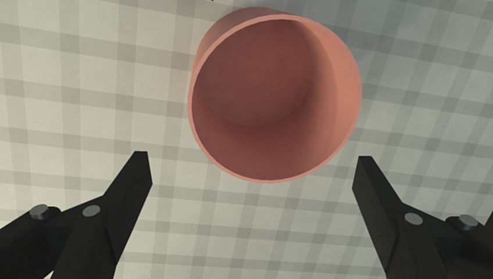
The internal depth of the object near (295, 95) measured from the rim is 3.6 in.
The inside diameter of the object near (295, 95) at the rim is 3.9 in.
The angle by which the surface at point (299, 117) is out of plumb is 1°.
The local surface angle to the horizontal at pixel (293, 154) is 90°.
